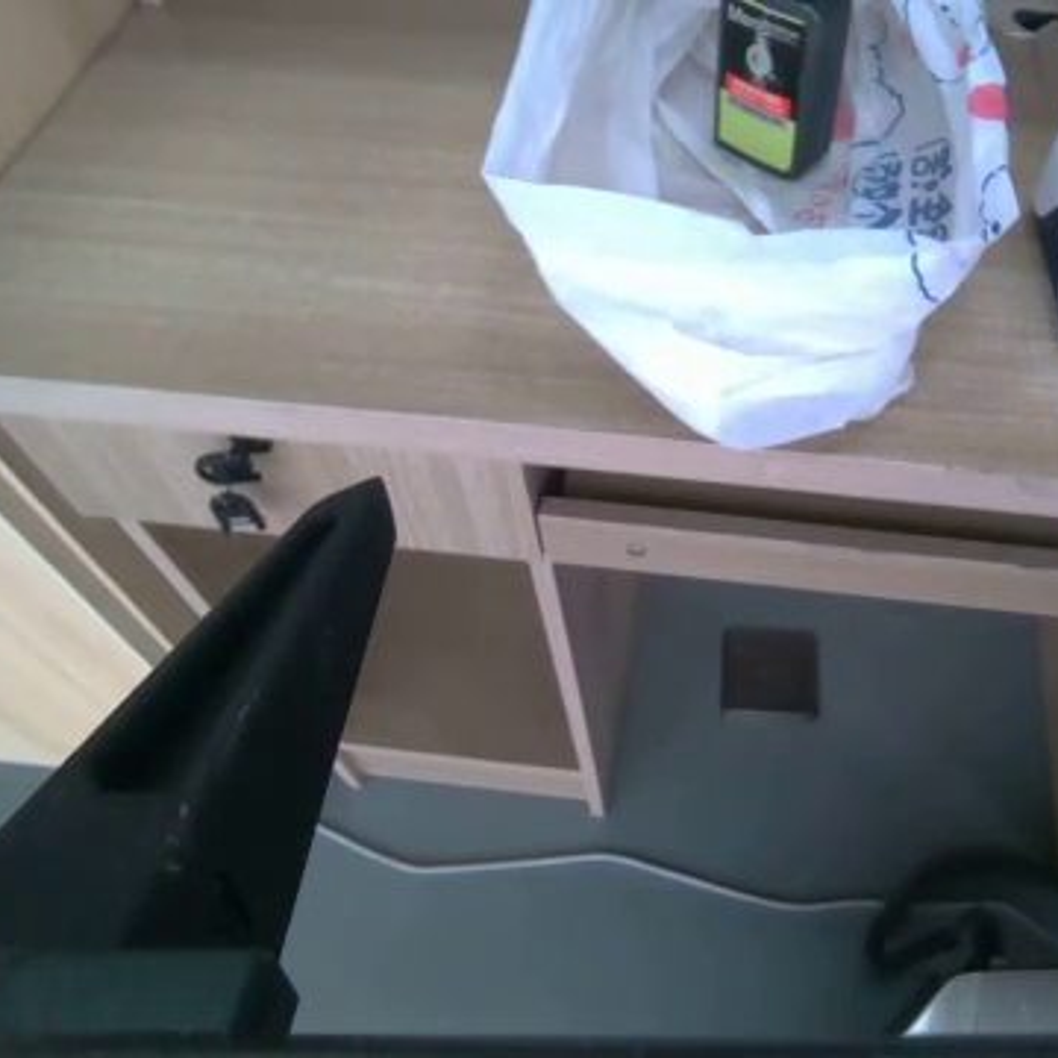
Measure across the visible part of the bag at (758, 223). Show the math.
True span ~ 22.8 cm
Edge pixels: (512, 223), (1009, 223)
Span in pixels = 1009 - 512 = 497 px
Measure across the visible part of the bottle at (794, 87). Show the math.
True span ~ 6.5 cm
Edge pixels: (717, 84), (837, 90)
Span in pixels = sqrt((837 - 717)**2 + (90 - 84)**2) = 120 px
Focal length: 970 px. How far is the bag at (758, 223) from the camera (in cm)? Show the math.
Depth = focal length * true span / span in pixels = 970 * 22.8 / 497 = 44.5 cm
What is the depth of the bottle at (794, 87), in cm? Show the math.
Depth = focal length * true span / span in pixels = 970 * 6.5 / 120 = 52.5 cm
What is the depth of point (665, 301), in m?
0.409
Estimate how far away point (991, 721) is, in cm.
113.5
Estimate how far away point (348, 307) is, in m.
0.488
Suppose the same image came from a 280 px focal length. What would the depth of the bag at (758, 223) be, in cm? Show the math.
Depth = focal length * true span / span in pixels = 280 * 22.8 / 497 = 12.8 cm
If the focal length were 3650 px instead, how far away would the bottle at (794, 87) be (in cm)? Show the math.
Depth = focal length * true span / span in pixels = 3650 * 6.5 / 120 = 197.7 cm
